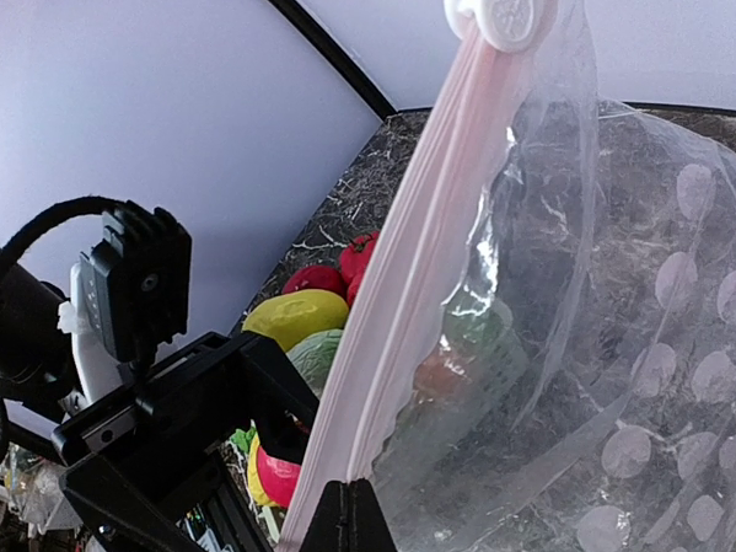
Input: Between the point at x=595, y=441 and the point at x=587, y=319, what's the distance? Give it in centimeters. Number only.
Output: 11
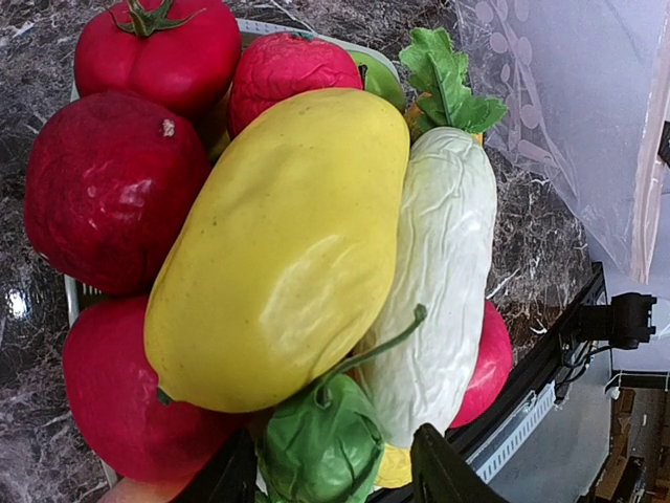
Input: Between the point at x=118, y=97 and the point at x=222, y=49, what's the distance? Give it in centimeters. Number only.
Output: 6
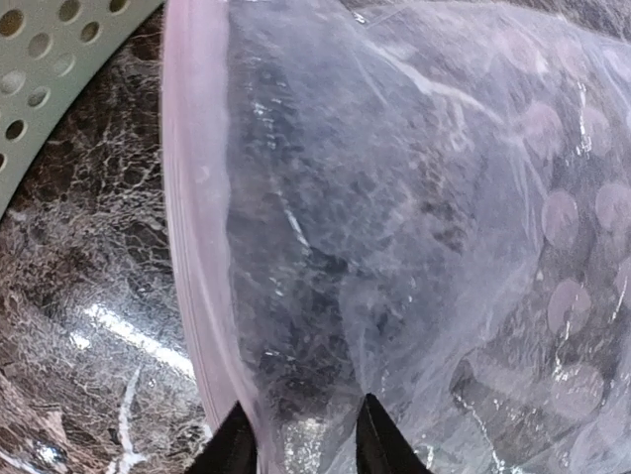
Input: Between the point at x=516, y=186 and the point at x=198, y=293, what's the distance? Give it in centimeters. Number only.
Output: 13
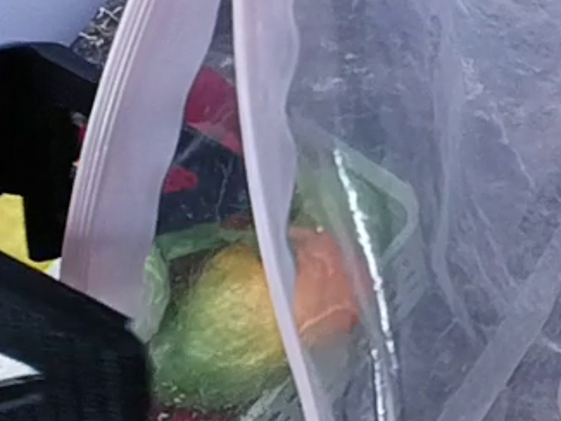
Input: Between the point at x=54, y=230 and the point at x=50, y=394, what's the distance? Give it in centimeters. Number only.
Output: 11
